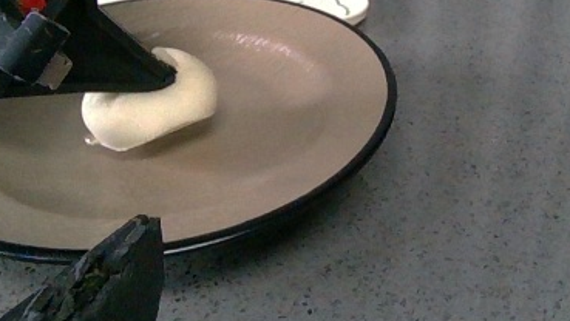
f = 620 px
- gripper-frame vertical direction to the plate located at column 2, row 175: Down.
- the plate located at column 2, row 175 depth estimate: 26 cm.
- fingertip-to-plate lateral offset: Left 16 cm.
